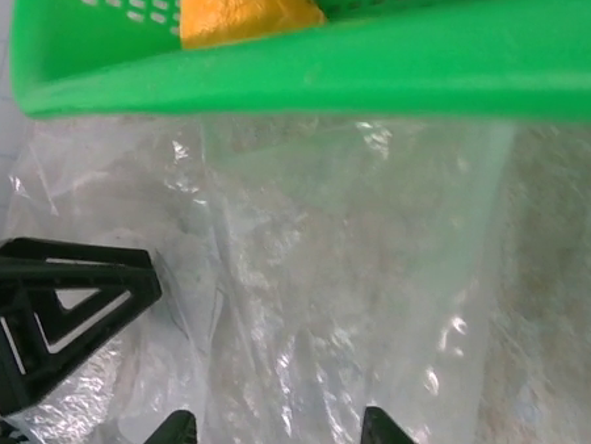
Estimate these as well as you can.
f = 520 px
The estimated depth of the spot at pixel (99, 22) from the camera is 25.7 cm.
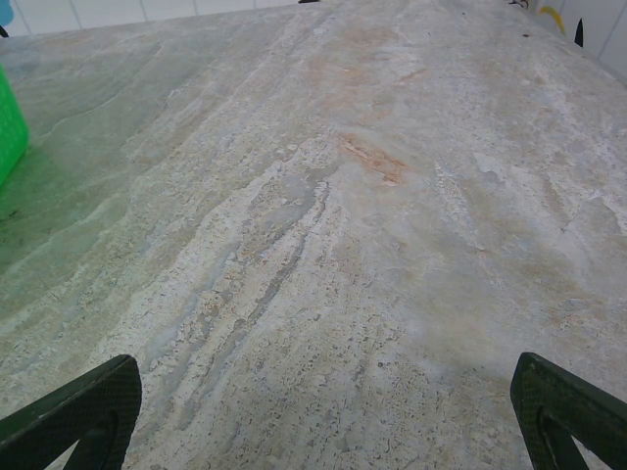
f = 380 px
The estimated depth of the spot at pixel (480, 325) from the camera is 14.2 cm.
